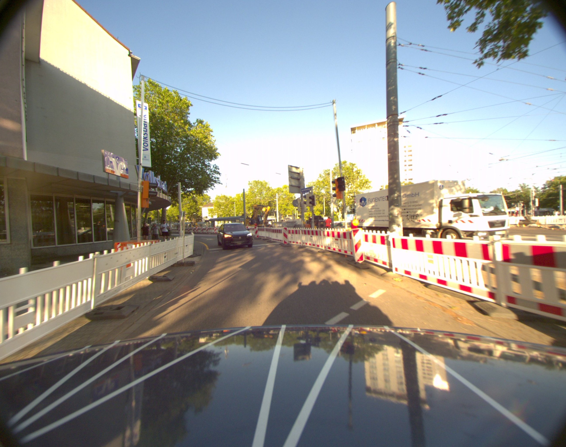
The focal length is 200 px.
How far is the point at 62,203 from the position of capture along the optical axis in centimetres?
993

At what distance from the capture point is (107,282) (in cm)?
390

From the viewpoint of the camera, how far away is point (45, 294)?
2705 mm

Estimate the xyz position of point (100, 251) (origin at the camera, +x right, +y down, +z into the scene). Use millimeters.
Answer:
(-10348, 1480, 11234)

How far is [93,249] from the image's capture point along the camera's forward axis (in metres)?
10.9

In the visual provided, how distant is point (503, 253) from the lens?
26.0ft

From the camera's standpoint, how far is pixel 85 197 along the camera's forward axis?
9.96 metres

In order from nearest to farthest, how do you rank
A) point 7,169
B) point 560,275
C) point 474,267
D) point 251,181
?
point 560,275 → point 474,267 → point 7,169 → point 251,181

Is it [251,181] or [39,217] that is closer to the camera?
[39,217]

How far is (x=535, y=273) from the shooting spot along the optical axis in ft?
7.75

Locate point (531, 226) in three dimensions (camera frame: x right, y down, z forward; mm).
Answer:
(28233, 24, 22656)

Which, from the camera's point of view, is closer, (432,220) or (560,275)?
(560,275)

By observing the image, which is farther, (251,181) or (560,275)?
(251,181)

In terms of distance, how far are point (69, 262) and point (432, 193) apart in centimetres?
1747

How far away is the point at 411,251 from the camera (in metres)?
4.22

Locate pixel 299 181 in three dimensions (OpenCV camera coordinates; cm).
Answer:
(122, -351, 1571)

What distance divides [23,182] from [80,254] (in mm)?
5213

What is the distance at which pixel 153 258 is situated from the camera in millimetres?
5934

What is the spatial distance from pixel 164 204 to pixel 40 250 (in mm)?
7039

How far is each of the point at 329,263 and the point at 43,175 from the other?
9660 mm

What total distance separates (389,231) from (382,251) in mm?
6411

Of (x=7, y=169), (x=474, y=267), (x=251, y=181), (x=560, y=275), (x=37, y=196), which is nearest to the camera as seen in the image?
(x=560, y=275)

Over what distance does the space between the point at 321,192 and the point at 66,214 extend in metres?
50.6
